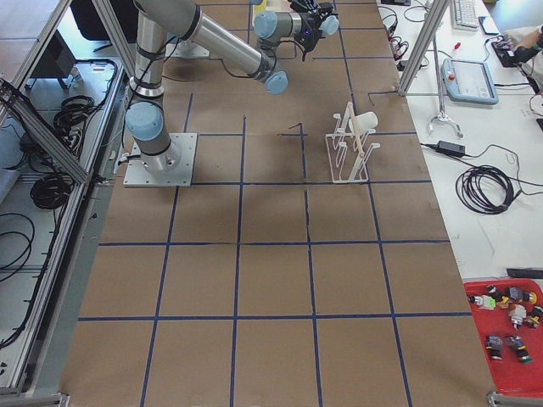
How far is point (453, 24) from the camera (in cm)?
177.5
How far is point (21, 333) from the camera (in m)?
1.529
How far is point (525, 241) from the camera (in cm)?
113.4
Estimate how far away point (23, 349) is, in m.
1.501
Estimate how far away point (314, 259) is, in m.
1.032
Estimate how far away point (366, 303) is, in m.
0.959
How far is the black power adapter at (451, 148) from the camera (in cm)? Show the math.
Edges: (437, 145), (465, 152)
Real span ≈ 11.8 cm
Span in pixels = √((465 − 437)² + (152 − 145)²) = 29 px
Focal length ≈ 310 px
Depth = focal length × real span ÷ span in pixels = 310 × 11.8 ÷ 29 = 126.1 cm
